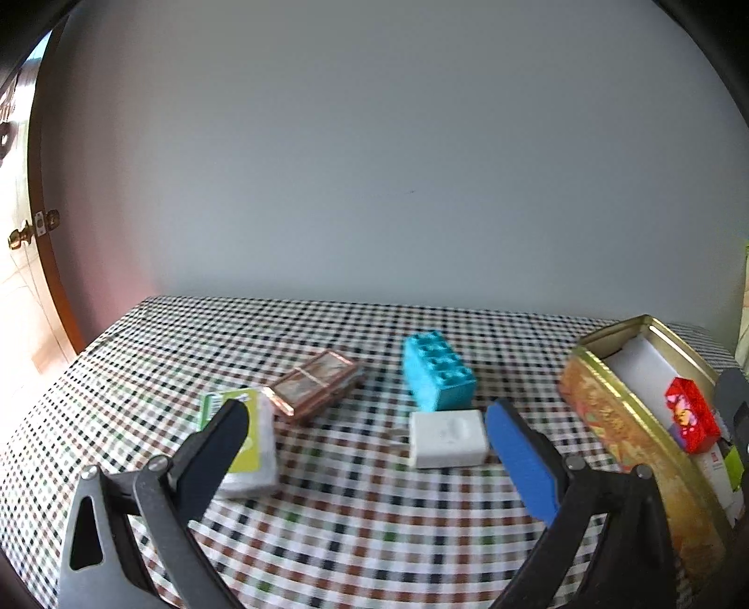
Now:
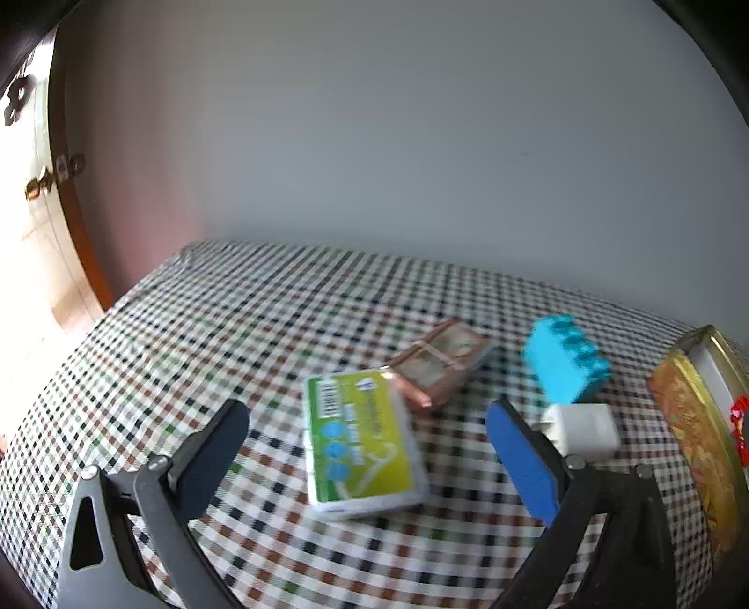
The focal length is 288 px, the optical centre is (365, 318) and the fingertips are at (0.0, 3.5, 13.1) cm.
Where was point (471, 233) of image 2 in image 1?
[370, 273]
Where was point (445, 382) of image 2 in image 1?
[310, 397]
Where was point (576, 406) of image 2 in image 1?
[435, 414]
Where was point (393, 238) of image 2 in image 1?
[313, 283]
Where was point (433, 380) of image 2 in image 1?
[299, 396]
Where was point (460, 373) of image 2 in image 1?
[325, 390]
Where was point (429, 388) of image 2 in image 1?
[295, 402]
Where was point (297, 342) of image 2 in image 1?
[213, 373]
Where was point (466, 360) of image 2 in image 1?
[333, 379]
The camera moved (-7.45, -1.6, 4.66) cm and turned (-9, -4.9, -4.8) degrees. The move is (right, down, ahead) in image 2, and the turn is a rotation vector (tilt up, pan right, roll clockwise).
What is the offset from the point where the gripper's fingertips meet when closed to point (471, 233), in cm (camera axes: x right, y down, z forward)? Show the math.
Match in image 1: (370, 273)
Lens distortion: too large to triangulate
Depth by eye ≈ 29.7 cm
Right of the camera ≈ 11.8 cm
Down from the camera ≈ -9.4 cm
Offset = (right, down, depth) - fingertips = (11.8, -9.4, 29.7) - (0.0, 3.5, 13.1) = (11.8, -12.9, 16.6) cm
If I closed now, would that point be between the fingertips? no
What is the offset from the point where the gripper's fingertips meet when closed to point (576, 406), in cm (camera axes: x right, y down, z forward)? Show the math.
Match in image 1: (435, 414)
Lens distortion: too large to triangulate
Depth by eye ≈ 14.0 cm
Right of the camera ≈ 13.3 cm
Down from the camera ≈ 5.6 cm
Offset = (right, down, depth) - fingertips = (13.3, 5.6, 14.0) - (0.0, 3.5, 13.1) = (13.3, 2.1, 0.9) cm
If I closed now, would that point be between the fingertips? no
